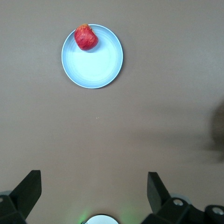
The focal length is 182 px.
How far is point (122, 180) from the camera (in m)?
0.67
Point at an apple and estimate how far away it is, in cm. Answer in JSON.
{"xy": [86, 37], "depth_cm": 52.3}
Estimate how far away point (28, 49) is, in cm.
61.0
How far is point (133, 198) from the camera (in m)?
0.68
